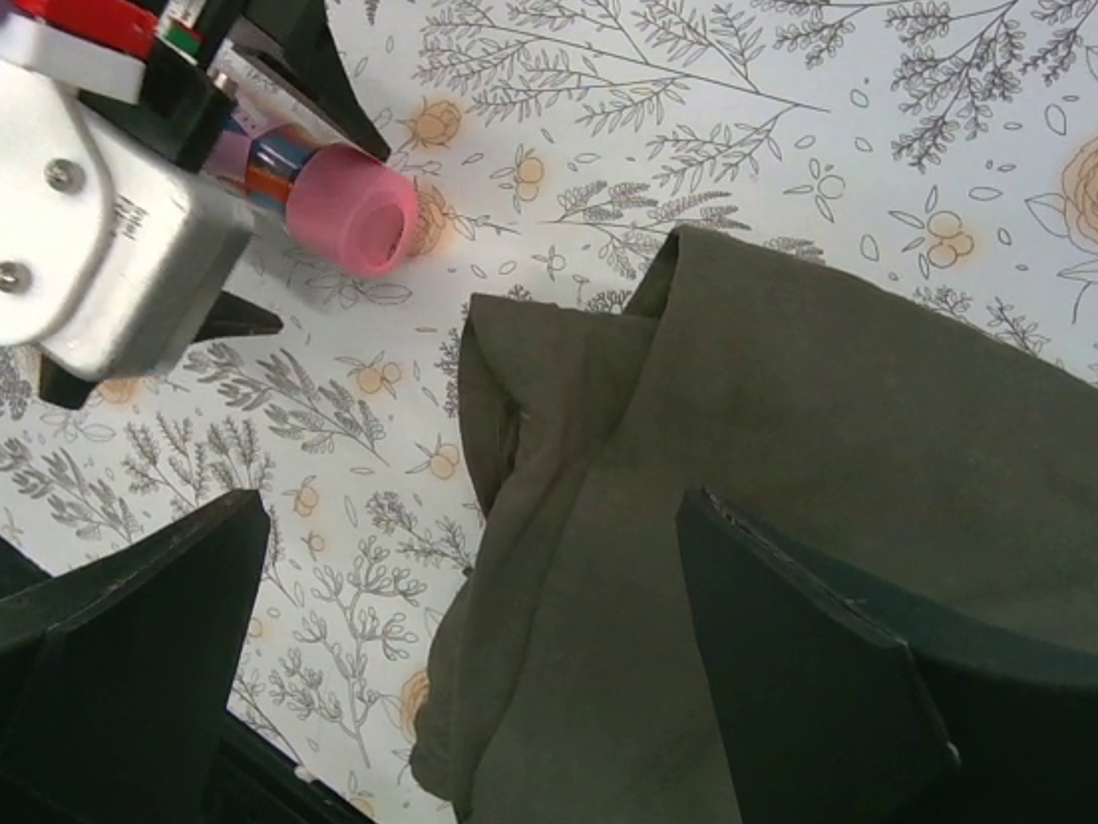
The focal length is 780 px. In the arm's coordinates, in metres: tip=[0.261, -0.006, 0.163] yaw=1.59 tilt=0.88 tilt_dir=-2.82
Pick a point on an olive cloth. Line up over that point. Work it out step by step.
Olive cloth: pixel (904, 442)
Where the gripper would land: (593, 453)
Error right in the picture ≈ 0.091 m
Error up in the picture ≈ 0.004 m
Picture right, in the arm's axes = (cos(yaw), sin(yaw)) = (cos(1.59), sin(1.59)) = (-0.019, 1.000)
Picture up, in the arm's axes = (-sin(yaw), cos(yaw)) = (-1.000, -0.019)
Move = error right · picture right + error up · picture up = 0.091 · (-0.019, 1.000) + 0.004 · (-1.000, -0.019) = (-0.006, 0.091) m
Goal = tip + move = (0.261, -0.006) + (-0.006, 0.091) = (0.255, 0.085) m
Length of the move = √((-0.006)² + 0.091²) = 0.091 m
Lined up before the move (within 0.02 m)? 0.091 ≥ 0.02, so no
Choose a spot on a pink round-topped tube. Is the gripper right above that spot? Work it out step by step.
Pink round-topped tube: pixel (351, 207)
Where the gripper would land: (593, 453)
Error right in the picture ≈ -0.086 m
Error up in the picture ≈ 0.085 m
Picture right, in the arm's axes = (cos(yaw), sin(yaw)) = (cos(1.59), sin(1.59)) = (-0.019, 1.000)
Picture up, in the arm's axes = (-sin(yaw), cos(yaw)) = (-1.000, -0.019)
Move = error right · picture right + error up · picture up = -0.086 · (-0.019, 1.000) + 0.085 · (-1.000, -0.019) = (-0.083, -0.088) m
Goal = tip + move = (0.261, -0.006) + (-0.083, -0.088) = (0.178, -0.094) m
Length of the move = √((-0.083)² + (-0.088)²) = 0.121 m
Lined up (within 0.02 m)? 0.121 ≥ 0.02, so no
